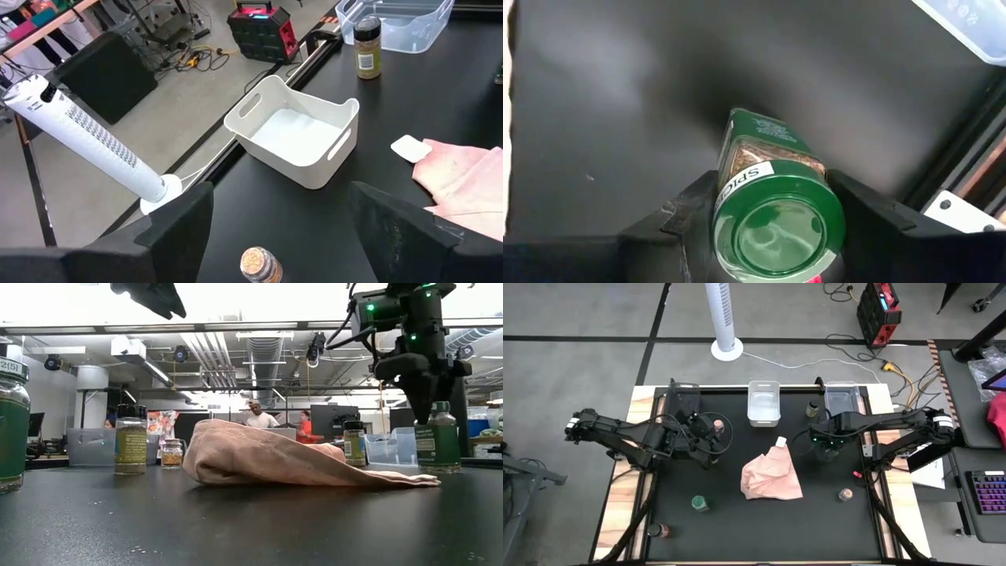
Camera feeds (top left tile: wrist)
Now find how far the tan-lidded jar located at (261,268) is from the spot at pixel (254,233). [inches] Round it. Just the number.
4
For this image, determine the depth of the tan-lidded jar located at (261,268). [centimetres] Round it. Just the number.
31
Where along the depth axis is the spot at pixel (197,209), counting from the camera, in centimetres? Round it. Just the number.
9
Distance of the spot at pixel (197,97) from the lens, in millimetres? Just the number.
2260
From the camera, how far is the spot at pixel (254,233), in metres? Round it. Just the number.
0.40
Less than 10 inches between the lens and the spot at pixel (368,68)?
No
